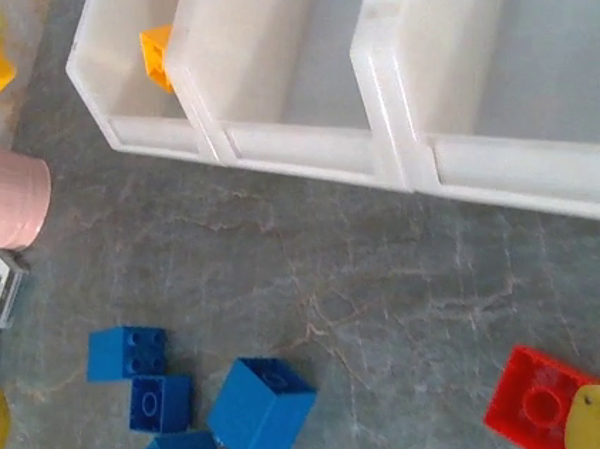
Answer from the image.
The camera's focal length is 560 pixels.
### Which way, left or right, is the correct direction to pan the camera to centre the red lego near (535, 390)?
right

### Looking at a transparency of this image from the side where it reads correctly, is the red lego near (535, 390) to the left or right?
right

